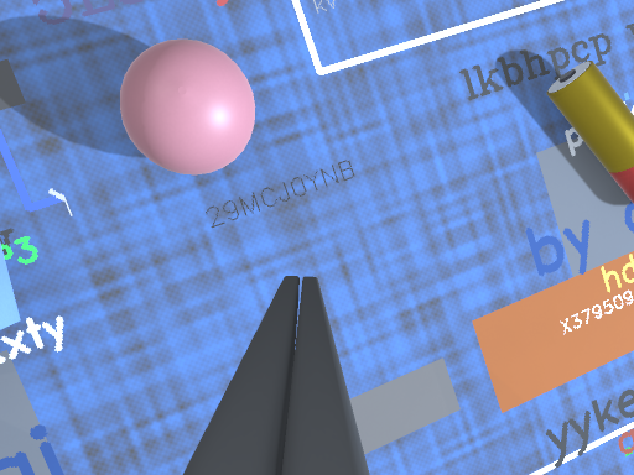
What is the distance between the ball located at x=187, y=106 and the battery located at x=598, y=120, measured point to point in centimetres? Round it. 15 cm
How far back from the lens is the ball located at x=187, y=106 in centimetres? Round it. 11 cm
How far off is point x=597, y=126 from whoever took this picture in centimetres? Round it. 17 cm
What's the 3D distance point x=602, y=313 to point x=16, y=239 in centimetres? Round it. 23 cm
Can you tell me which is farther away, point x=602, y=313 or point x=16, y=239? Point x=602, y=313
